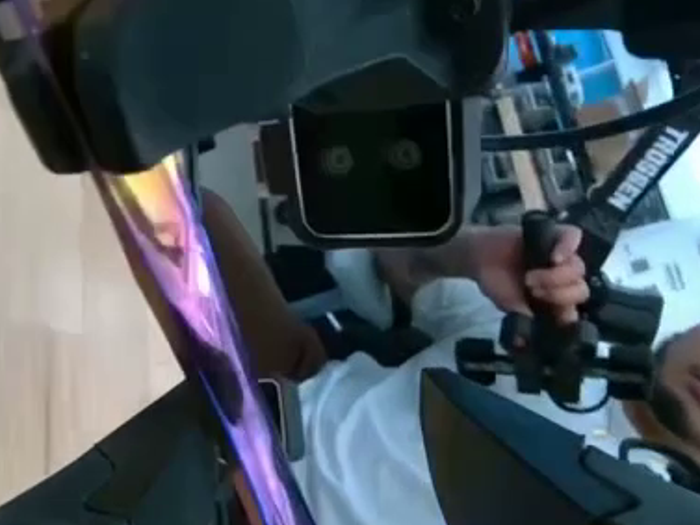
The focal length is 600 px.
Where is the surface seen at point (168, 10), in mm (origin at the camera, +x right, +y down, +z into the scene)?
(-22, -30, 71)

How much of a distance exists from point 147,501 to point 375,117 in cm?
13.0

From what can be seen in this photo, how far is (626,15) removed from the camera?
118 millimetres

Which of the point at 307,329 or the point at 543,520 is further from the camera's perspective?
the point at 307,329

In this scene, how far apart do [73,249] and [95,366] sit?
57mm

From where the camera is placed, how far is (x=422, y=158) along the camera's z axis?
0.173 meters

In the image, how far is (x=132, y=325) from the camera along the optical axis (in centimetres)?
30.0

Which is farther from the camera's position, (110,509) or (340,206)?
(340,206)

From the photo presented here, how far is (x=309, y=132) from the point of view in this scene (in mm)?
174

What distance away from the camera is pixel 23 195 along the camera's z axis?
0.829ft

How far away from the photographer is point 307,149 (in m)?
0.175

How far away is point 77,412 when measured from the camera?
248 millimetres

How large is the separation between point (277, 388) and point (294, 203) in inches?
6.68

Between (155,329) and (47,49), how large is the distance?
0.897 ft

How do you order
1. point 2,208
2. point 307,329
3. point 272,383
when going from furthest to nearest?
point 307,329 → point 272,383 → point 2,208

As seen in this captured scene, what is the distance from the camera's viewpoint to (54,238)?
0.868 feet

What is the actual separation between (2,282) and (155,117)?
7.91 inches

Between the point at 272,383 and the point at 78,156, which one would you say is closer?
the point at 78,156

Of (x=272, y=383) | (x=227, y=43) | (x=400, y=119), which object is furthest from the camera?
(x=272, y=383)

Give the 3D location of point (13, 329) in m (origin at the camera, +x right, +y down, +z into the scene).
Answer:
(-0.138, 0.027, 0.229)

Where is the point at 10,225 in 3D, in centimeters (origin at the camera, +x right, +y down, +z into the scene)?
(-14.6, -1.6, 24.1)

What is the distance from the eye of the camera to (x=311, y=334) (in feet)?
2.795
